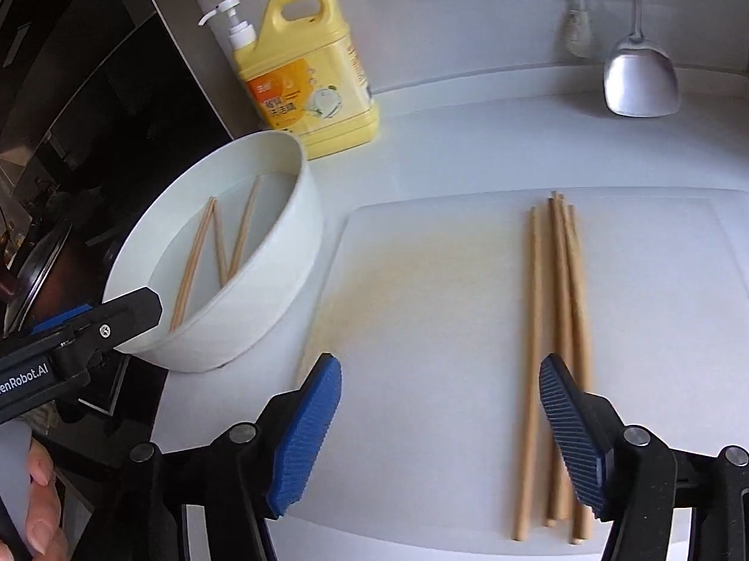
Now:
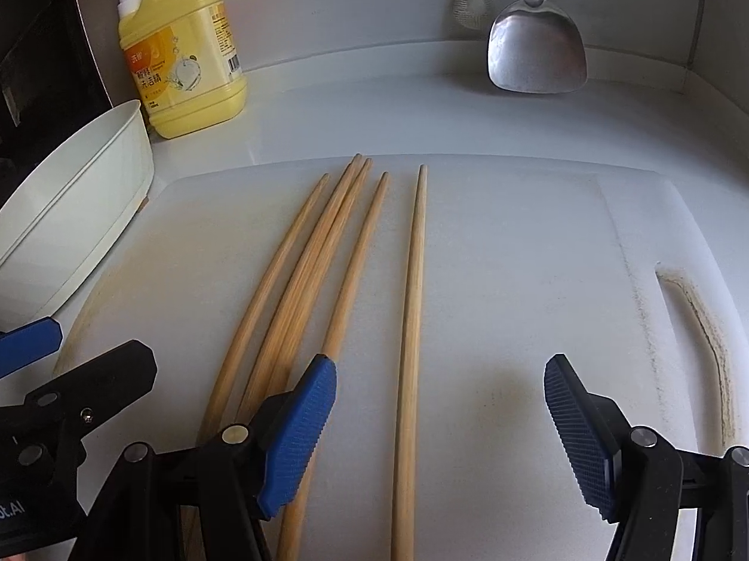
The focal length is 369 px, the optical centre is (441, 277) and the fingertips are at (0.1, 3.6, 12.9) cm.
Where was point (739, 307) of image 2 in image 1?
out of view
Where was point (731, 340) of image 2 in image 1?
out of view
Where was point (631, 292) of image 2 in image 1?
[745, 294]
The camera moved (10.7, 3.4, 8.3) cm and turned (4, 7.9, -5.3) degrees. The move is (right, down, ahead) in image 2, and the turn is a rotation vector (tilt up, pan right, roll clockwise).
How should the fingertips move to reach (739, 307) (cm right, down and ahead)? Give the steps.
Same point in image 1: out of view, so can't triangulate
Depth by eye ≈ 15.1 cm
Right of the camera ≈ 16.2 cm
Down from the camera ≈ 1.6 cm
Offset = (right, down, depth) - fingertips = (16.2, 1.6, 15.1) - (0.1, 3.6, 12.9) = (16.1, -2.0, 2.2) cm
Is that point where the fingertips would close? no
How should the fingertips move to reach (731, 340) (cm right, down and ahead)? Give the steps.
Same point in image 1: out of view, so can't triangulate
Depth by eye ≈ 13.1 cm
Right of the camera ≈ 13.6 cm
Down from the camera ≈ 3.0 cm
Offset = (right, down, depth) - fingertips = (13.6, 3.0, 13.1) - (0.1, 3.6, 12.9) = (13.5, -0.6, 0.2) cm
Is that point where the fingertips would close? no
